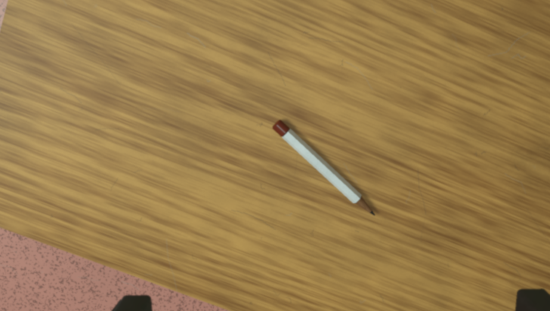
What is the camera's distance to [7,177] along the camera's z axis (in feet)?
1.364

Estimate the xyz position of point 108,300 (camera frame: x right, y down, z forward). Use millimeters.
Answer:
(-143, 124, 442)

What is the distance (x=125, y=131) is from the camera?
1.324 feet

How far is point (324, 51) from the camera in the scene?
384mm

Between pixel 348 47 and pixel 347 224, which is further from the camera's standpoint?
pixel 347 224

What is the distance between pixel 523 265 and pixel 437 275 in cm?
7.2

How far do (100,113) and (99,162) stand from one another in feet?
0.130

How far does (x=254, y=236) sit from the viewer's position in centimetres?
42.1

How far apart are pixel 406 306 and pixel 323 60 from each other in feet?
0.723

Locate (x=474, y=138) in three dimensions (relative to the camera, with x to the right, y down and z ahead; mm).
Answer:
(157, -13, 396)

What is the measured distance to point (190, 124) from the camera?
40.0 centimetres

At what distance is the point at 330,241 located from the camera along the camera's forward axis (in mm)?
420

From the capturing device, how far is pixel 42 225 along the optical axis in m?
0.425

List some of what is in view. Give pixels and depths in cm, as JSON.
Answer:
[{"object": "pencil", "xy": [320, 164], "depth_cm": 39.6}]

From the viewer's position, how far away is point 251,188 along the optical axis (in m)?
0.411

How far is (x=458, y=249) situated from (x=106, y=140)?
29.8 cm
